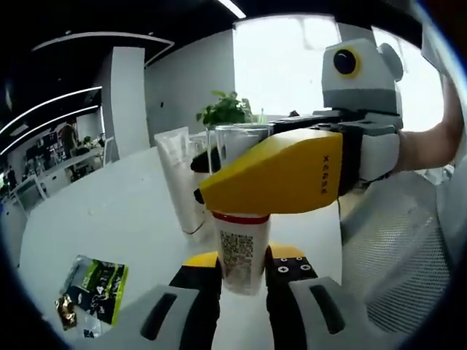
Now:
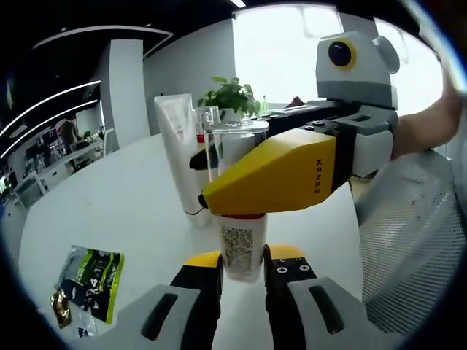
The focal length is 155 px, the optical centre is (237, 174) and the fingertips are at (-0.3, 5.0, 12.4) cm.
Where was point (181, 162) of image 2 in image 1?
[179, 188]
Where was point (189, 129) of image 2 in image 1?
[186, 161]
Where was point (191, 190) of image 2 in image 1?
[189, 212]
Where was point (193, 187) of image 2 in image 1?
[191, 209]
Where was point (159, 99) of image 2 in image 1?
[159, 136]
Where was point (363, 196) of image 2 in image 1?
[352, 214]
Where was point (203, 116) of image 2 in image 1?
[199, 146]
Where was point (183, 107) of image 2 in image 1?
[180, 140]
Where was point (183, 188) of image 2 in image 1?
[181, 210]
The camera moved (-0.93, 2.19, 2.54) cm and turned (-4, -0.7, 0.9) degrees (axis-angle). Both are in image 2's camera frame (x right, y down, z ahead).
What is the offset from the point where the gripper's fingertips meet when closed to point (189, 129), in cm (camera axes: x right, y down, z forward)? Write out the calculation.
In image 1: (186, 161)
Lens distortion: too large to triangulate
Depth ≈ 17.7 cm
Right of the camera ≈ -5.8 cm
Down from the camera ≈ -5.6 cm
Offset = (right, down, depth) - fingertips = (-5.8, -5.6, 17.7) - (-0.3, 5.0, 12.4) = (-5.5, -10.6, 5.3) cm
Would closing now pinch that exact spot? no
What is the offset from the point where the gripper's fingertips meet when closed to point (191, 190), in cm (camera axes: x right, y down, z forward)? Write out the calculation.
In image 1: (189, 212)
Lens distortion: too large to triangulate
Depth ≈ 19.1 cm
Right of the camera = (x - centre x) · depth / focal length = (191 - 237) · 19.1 / 155 = -5.7 cm
Down from the camera = (y - centre y) · depth / focal length = (190 - 174) · 19.1 / 155 = 2.0 cm
Offset = (right, down, depth) - fingertips = (-5.7, 2.0, 19.1) - (-0.3, 5.0, 12.4) = (-5.4, -3.0, 6.7) cm
Would closing now pinch that exact spot? no
